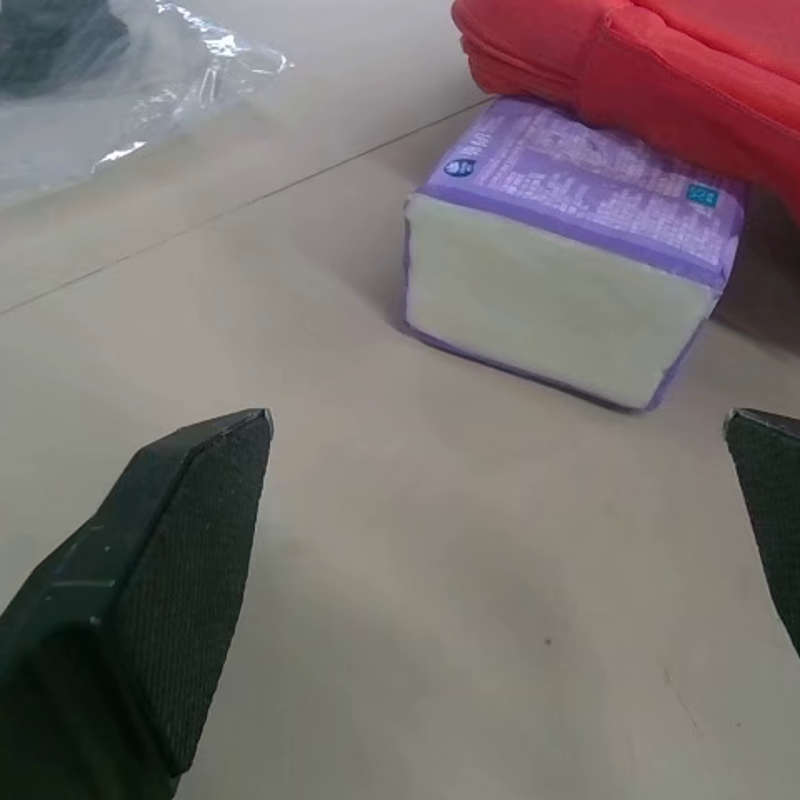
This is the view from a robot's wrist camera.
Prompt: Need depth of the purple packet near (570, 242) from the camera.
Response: The camera is 6.9 inches from the purple packet near (570, 242).

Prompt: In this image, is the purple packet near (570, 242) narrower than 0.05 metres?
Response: No.

